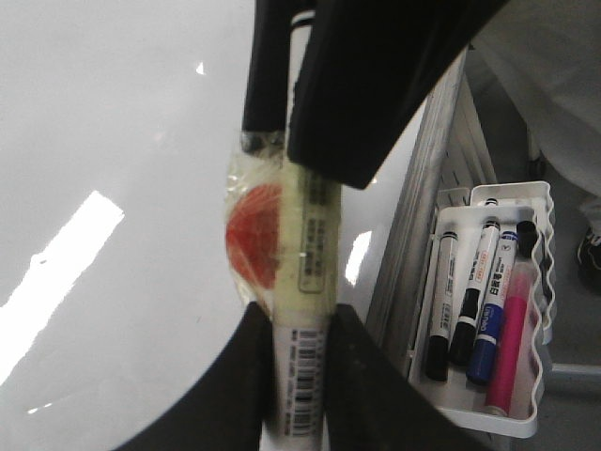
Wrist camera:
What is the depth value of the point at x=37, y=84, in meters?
0.244
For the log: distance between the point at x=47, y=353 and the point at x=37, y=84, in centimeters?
14.5
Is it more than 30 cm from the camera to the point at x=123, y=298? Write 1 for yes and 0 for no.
0
